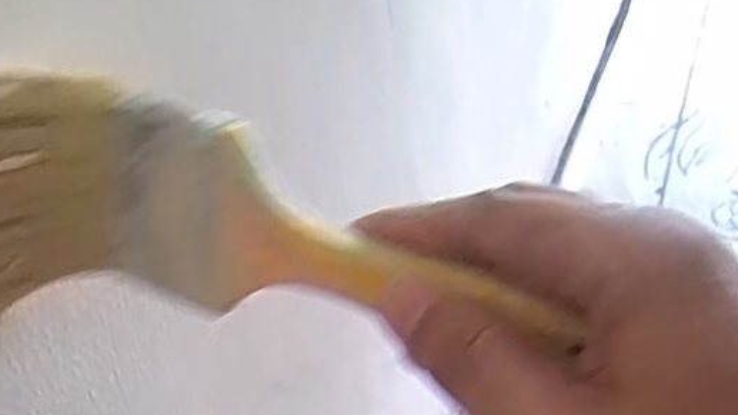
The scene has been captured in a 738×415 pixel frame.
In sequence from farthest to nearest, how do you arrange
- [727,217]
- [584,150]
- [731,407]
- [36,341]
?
[584,150] → [727,217] → [36,341] → [731,407]

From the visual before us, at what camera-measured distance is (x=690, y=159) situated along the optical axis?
4.033 feet

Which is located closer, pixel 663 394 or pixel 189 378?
pixel 663 394

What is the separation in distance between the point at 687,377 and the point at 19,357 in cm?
20.7

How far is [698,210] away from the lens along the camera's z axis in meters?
1.11

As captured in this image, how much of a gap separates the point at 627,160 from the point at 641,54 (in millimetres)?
348

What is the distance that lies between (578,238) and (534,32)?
0.87 metres

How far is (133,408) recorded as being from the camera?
369 mm

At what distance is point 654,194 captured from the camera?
1.16 m

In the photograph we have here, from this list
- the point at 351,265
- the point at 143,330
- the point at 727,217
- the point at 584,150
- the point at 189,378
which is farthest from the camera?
the point at 584,150

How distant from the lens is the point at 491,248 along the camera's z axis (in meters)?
0.23

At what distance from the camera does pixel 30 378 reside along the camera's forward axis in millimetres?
310

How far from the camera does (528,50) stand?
1.04m

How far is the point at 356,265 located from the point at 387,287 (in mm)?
11

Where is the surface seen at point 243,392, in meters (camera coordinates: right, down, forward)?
(-0.059, 0.088, 0.452)

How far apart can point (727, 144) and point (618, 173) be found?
5.85 inches

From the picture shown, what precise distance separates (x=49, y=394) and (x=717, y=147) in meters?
1.08

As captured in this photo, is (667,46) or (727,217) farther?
(667,46)

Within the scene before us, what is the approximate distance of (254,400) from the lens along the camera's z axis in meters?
0.46

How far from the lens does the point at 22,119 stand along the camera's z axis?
272mm

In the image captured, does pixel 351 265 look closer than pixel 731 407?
No

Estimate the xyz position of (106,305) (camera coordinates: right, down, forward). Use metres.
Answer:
(-0.094, 0.035, 0.342)

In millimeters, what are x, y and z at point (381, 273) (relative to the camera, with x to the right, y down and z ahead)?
(3, 17, 247)
